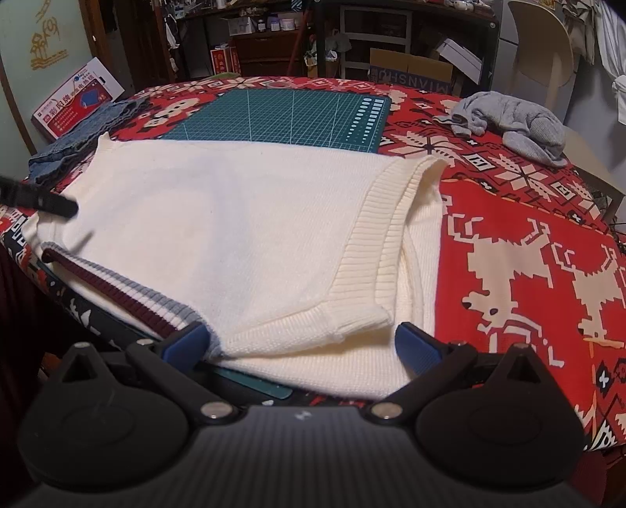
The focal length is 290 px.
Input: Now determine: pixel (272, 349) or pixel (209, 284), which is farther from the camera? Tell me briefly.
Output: As for pixel (272, 349) and pixel (209, 284), the farther away is pixel (209, 284).
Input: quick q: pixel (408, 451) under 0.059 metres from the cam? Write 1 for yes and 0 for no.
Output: 1
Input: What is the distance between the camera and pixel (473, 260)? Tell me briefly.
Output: From where the picture was taken, pixel (473, 260) is about 0.190 metres away.
